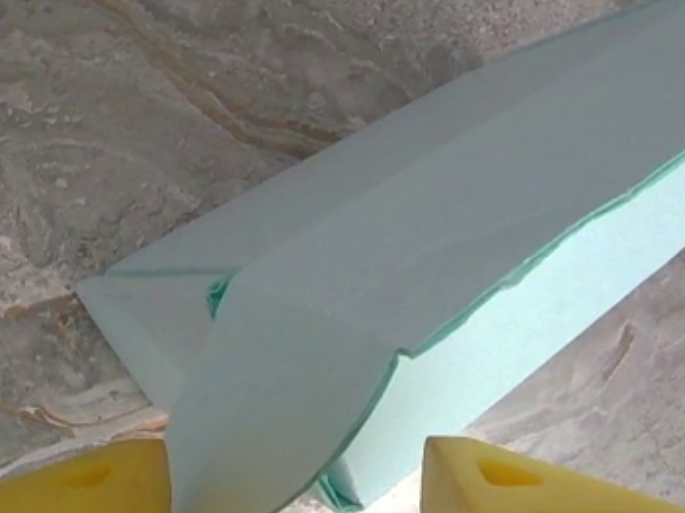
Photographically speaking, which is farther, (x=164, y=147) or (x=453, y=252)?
(x=164, y=147)

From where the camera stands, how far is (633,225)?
0.144 m

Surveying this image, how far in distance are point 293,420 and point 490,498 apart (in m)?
0.024

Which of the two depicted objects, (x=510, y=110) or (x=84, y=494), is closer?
(x=84, y=494)

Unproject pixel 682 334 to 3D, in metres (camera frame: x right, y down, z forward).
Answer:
(0.128, 0.029, 0.303)

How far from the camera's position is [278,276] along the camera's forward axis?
0.107 m

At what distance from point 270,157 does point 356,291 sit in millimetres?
137

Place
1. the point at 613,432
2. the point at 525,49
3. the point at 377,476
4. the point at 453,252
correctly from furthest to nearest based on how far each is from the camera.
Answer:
the point at 613,432 > the point at 525,49 > the point at 377,476 > the point at 453,252

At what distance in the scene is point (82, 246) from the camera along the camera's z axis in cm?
20.0

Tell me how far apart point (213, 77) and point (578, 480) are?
0.556 feet

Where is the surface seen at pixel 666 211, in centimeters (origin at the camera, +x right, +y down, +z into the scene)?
(6.1, -0.9, 15.0)

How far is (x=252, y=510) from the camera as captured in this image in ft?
0.291

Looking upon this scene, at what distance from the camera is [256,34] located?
22.7cm

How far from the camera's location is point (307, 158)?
0.233 meters

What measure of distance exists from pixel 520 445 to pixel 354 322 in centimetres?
19.1

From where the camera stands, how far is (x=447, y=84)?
0.253 meters

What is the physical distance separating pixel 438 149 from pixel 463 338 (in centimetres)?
3.2

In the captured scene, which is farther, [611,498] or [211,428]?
[211,428]

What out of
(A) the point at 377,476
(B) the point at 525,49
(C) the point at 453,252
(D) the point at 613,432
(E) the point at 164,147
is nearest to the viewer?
(C) the point at 453,252

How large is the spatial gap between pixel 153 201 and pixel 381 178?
100 millimetres

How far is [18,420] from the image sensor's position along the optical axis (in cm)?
19.0

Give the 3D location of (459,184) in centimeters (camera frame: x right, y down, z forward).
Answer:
(1.7, -1.1, 11.6)

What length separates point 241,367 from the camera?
100 mm
